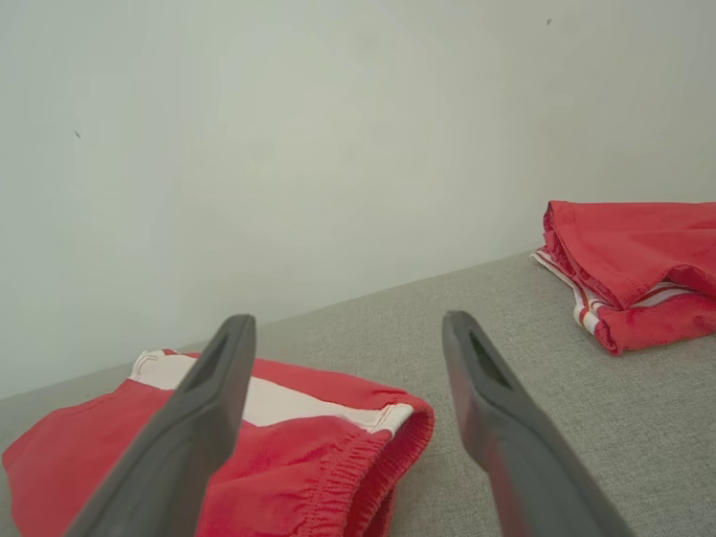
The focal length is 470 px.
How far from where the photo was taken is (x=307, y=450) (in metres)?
0.222

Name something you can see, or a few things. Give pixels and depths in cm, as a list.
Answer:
- waistband (336,498): 17.3 cm

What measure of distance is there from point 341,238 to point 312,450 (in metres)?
0.440

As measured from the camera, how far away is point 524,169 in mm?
614

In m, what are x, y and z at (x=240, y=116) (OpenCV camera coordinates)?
(-0.142, -0.183, 0.594)

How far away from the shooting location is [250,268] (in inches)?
25.73

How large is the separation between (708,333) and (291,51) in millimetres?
505

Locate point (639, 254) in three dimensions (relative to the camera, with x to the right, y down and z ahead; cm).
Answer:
(19.0, -1.0, 31.6)

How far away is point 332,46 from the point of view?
1.875 ft

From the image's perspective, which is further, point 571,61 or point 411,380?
point 571,61

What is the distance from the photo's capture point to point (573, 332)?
0.313 metres

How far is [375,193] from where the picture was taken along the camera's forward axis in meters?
0.624

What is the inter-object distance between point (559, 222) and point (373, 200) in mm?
280

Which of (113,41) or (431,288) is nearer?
(431,288)

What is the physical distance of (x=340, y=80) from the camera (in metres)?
0.582

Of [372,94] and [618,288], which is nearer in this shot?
[618,288]

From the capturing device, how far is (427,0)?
0.556m

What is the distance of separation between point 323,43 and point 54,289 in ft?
1.594
